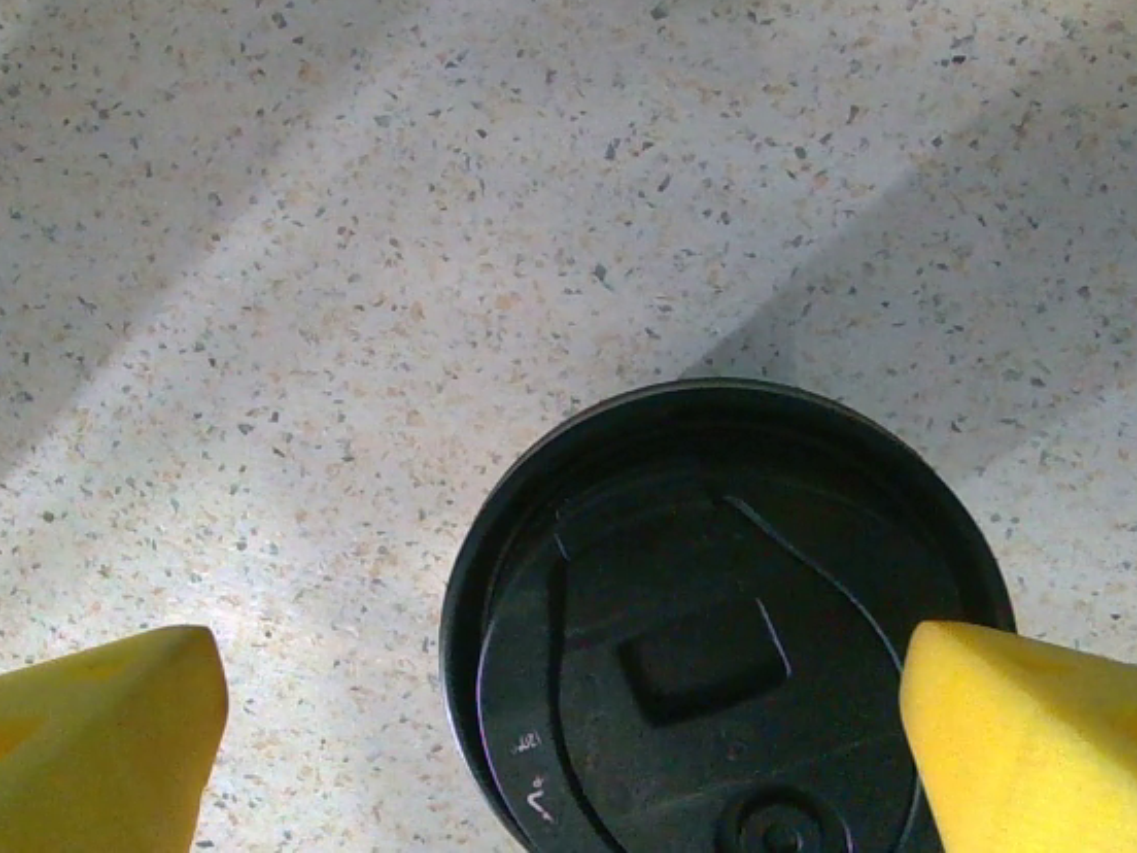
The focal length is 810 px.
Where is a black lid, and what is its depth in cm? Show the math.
Pixel: (695, 586)
Opposite edges: (443, 617), (1010, 617)
Size in pixels = 1010 − 443 = 567 px
Real size ≈ 8.5 cm
Distance = focal length × real size / size in pixels = 810 × 8.5 / 567 = 12.1 cm
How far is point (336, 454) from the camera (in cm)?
22.7
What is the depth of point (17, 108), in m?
0.231
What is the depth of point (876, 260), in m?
0.204
